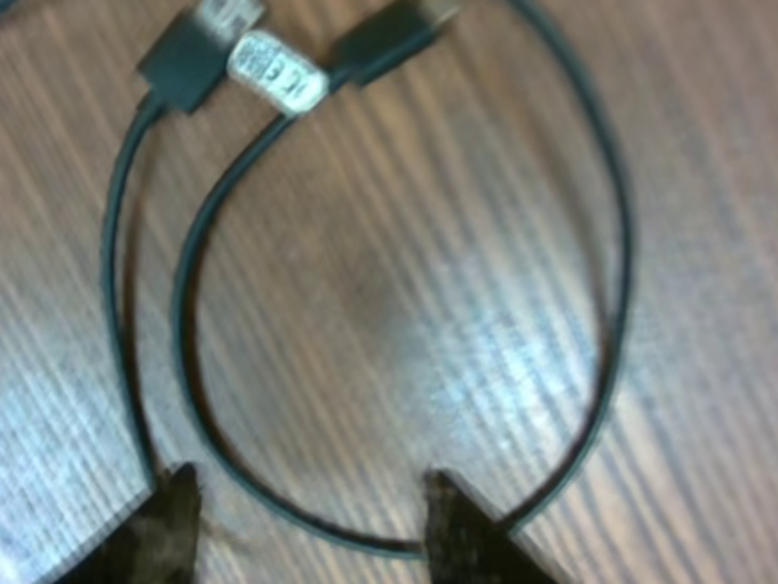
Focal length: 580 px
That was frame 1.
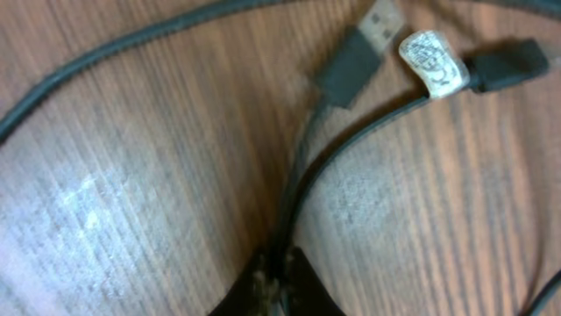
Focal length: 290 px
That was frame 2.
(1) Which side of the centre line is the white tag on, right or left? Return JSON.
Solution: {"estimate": "right"}
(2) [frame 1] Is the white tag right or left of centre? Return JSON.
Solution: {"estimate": "left"}
